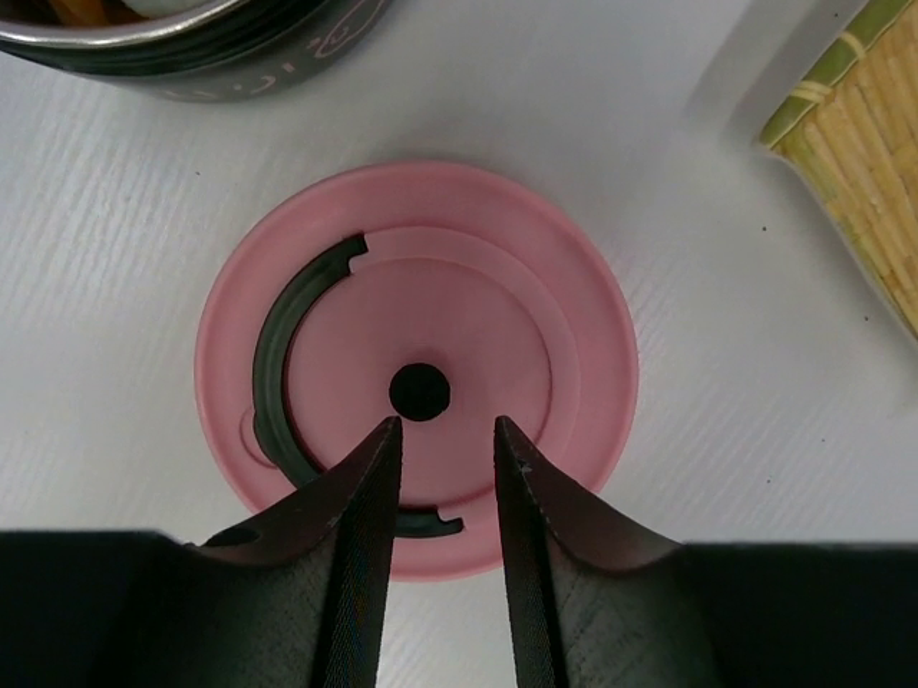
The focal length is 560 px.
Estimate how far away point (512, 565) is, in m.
0.102
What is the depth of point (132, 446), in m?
0.174
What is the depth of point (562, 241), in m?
0.150
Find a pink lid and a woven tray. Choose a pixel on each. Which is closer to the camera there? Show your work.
Pink lid: pixel (476, 285), depth ≈ 15.5 cm
Woven tray: pixel (846, 128), depth ≈ 13.2 cm
Comparison: 13.2 < 15.5
Closer to the camera: woven tray
